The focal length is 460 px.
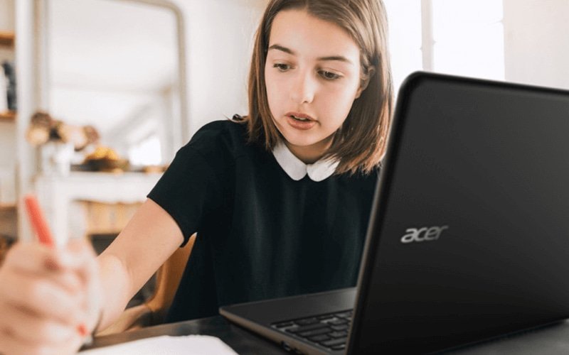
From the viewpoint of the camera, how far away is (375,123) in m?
1.04

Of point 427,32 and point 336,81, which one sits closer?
point 336,81

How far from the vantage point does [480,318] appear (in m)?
0.39

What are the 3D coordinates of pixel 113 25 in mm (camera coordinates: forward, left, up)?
(2943, 1085, 963)

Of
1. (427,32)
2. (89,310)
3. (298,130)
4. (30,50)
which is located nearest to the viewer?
(89,310)

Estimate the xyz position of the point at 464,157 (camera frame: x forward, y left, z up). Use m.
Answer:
(0.32, -0.13, 0.01)

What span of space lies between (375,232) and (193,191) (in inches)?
20.4

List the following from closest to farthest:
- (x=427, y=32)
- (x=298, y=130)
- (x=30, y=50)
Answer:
(x=298, y=130) → (x=427, y=32) → (x=30, y=50)

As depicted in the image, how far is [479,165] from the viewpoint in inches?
13.1

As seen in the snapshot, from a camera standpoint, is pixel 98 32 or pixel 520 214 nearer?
pixel 520 214

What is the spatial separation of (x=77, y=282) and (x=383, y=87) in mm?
859

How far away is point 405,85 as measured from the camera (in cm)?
28

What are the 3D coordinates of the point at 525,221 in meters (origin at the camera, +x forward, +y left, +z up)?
(0.38, -0.20, -0.04)

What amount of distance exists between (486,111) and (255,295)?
25.5 inches

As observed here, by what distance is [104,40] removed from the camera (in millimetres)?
2916

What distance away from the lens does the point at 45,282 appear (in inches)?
10.8

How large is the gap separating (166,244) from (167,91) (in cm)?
262

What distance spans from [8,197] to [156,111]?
3.32 feet

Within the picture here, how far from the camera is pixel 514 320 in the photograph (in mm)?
426

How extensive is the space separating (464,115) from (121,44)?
3033 mm

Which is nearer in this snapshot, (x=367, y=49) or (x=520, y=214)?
(x=520, y=214)

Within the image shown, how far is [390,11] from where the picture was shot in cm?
228

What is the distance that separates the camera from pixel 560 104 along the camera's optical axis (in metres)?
0.37
